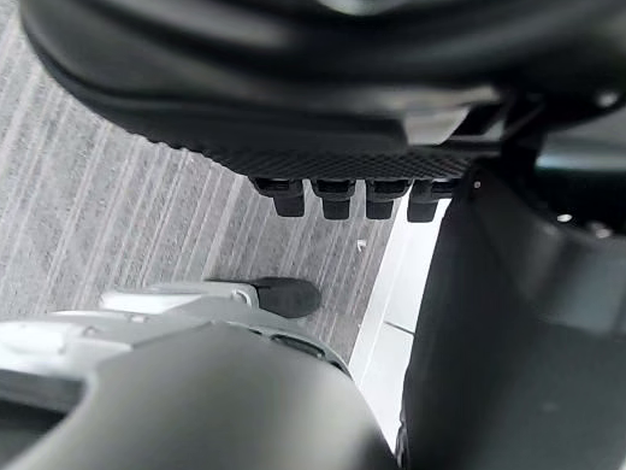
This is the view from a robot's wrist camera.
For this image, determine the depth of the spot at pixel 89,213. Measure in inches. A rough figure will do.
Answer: About 22 in from the camera.
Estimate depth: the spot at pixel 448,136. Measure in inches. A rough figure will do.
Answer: Depth: 2 in.
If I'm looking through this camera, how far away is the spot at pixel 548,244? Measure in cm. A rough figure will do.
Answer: Somewhere near 4 cm.
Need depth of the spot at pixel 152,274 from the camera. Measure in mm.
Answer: Looks like 578 mm.
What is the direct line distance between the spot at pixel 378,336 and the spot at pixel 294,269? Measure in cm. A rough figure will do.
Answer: Estimated: 18 cm.
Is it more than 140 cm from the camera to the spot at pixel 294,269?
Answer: Nope
